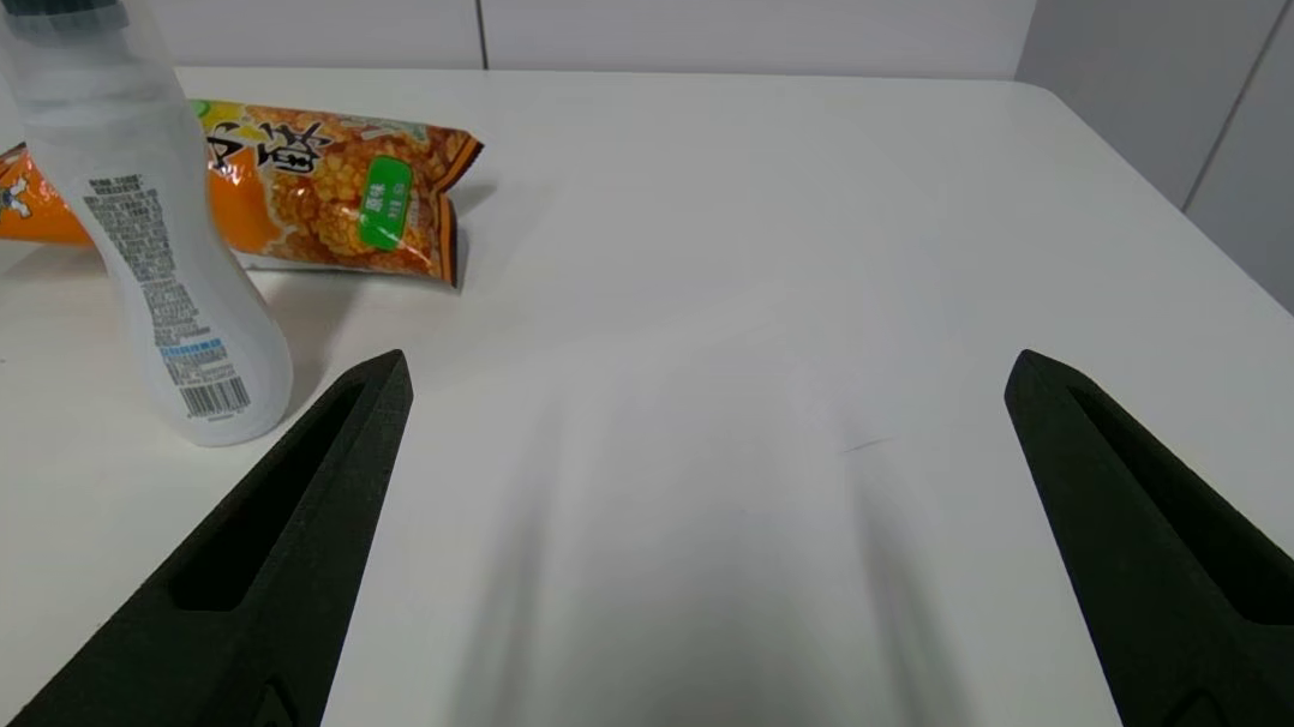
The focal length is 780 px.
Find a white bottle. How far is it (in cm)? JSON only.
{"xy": [166, 260], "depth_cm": 23.6}
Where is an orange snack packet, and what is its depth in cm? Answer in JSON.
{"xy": [333, 193], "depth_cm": 33.8}
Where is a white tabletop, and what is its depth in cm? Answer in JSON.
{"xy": [777, 250], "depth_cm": 39.5}
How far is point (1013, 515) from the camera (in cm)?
27.1
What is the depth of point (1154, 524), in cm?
9.5
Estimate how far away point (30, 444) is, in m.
0.288
